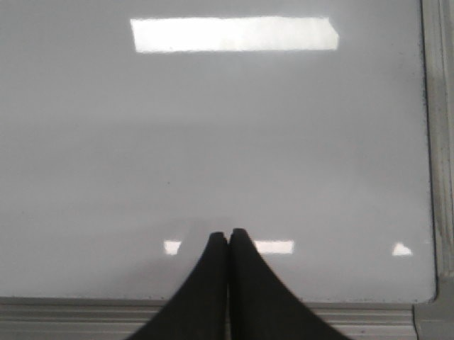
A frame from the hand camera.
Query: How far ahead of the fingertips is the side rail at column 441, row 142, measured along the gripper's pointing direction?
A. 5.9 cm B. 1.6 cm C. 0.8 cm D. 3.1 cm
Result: A
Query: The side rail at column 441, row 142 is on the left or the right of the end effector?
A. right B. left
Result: A
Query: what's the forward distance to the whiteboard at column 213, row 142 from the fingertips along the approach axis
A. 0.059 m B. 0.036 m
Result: A
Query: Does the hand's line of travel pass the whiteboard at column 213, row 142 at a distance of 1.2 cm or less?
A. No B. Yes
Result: A
